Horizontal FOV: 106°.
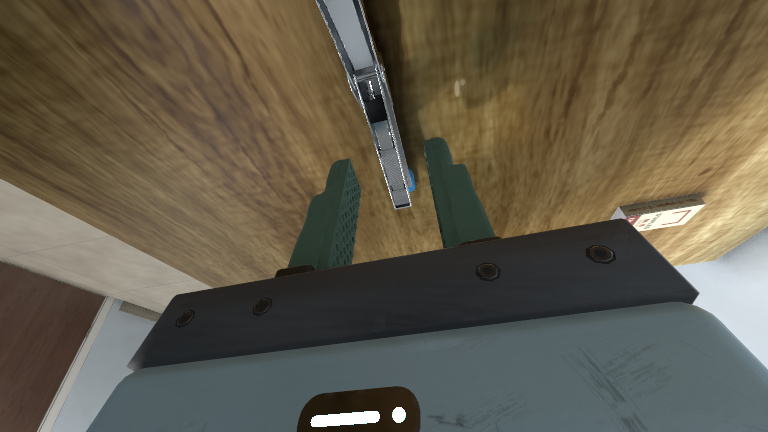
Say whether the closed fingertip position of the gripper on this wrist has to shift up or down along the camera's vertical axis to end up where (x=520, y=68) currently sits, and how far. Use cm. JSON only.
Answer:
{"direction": "up", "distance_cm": 5.0}

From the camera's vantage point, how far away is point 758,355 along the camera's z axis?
342 millimetres

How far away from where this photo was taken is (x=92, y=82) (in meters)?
0.143

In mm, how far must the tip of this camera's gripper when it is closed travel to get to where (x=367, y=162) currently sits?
50

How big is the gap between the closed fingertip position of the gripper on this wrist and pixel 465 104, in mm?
59

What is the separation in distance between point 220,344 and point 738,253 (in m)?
0.531

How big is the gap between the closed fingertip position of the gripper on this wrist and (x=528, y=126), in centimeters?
9.6

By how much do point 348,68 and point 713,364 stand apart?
0.139 m

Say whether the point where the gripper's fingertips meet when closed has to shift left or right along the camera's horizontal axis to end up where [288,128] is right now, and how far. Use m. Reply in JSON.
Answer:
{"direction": "left", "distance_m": 0.059}

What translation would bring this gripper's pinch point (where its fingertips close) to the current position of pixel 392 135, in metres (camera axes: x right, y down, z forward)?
(0.001, -0.017, 0.005)

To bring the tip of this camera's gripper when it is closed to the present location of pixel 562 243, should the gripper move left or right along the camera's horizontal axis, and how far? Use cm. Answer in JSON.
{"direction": "right", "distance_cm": 3.3}

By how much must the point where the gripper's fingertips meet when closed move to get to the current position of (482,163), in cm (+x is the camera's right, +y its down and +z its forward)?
(6.6, -1.1, 5.4)

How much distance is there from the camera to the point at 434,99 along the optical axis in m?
0.161

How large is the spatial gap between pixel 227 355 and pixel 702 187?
351 mm

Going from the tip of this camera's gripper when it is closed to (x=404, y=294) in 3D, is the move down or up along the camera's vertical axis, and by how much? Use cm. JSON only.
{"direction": "down", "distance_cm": 4.2}

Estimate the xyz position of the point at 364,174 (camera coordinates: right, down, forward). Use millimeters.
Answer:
(-14, -29, 206)

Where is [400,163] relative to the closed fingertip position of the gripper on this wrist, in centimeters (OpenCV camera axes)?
(0.6, -0.4, 1.7)

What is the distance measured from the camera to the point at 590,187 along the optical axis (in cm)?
23.3

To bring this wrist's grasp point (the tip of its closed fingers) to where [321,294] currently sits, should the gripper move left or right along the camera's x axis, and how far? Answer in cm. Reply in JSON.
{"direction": "left", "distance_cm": 1.7}

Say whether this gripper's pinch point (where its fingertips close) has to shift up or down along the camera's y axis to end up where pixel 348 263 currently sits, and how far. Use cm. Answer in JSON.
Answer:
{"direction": "down", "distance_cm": 4.4}
